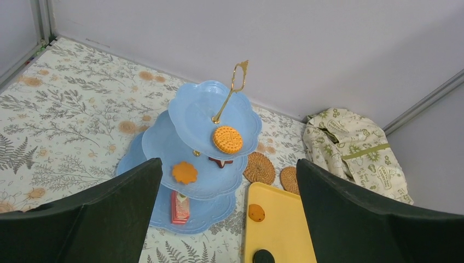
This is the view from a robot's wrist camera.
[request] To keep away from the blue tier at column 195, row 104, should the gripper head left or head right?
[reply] Right.
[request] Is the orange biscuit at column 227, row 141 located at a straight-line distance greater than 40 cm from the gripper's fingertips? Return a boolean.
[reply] False
